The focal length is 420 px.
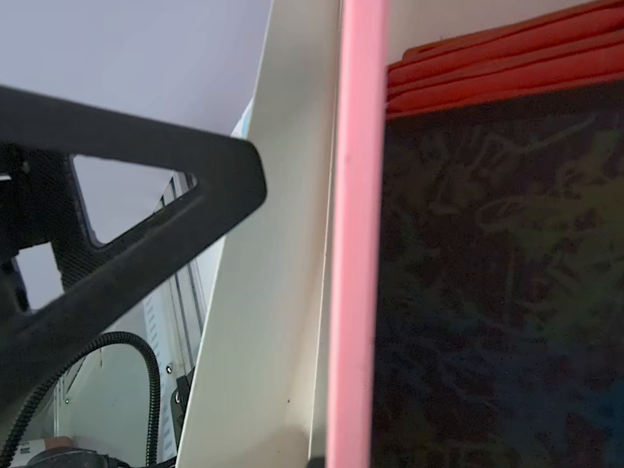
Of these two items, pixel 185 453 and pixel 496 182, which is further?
pixel 185 453

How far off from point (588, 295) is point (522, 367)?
0.034 meters

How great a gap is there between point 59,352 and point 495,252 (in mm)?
140

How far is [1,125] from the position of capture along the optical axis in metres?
0.084

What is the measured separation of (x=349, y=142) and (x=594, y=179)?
0.371ft

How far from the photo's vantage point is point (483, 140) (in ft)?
0.532

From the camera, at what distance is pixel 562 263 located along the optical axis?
0.455ft

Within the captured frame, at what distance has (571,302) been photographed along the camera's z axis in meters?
0.137

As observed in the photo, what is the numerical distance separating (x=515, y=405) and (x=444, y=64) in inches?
5.41

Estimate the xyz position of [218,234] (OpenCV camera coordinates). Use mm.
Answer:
(-23, 0, 107)

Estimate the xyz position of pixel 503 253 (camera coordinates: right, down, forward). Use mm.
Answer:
(72, 7, 154)

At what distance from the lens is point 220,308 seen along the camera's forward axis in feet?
0.715

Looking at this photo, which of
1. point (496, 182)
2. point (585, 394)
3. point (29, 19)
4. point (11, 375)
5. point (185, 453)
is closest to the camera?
point (11, 375)

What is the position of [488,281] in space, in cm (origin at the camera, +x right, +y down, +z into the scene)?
(6.9, 1.7, 15.9)

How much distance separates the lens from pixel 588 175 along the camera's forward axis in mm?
133

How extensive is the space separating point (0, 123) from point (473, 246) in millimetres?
149

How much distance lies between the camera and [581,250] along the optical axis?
0.441ft

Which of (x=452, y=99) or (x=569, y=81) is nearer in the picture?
(x=569, y=81)

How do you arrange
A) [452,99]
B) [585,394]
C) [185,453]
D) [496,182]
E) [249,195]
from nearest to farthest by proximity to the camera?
[249,195], [585,394], [496,182], [452,99], [185,453]

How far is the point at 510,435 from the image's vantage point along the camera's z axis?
6.00 inches

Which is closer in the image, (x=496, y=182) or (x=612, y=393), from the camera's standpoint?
(x=612, y=393)

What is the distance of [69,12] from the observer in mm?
339

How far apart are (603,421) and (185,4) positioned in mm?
384
